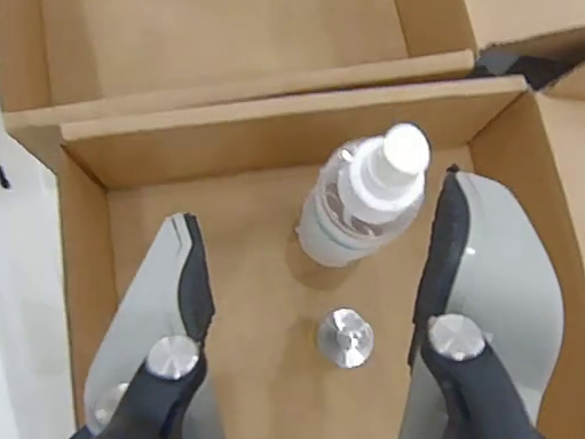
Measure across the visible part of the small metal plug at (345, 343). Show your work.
Physical size ≈ 2.7 cm
Edge pixels: (345, 308), (345, 368)
Apparent size = 368 − 308 = 60 px
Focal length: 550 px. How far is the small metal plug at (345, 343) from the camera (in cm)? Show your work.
Depth = focal length × physical size ÷ apparent size = 550 × 2.7 ÷ 60 = 24.8 cm
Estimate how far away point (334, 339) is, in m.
0.25
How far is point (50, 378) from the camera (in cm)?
26.9
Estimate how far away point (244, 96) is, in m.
0.24
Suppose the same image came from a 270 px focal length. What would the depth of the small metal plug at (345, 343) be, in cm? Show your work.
Depth = focal length × physical size ÷ apparent size = 270 × 2.7 ÷ 60 = 12.2 cm
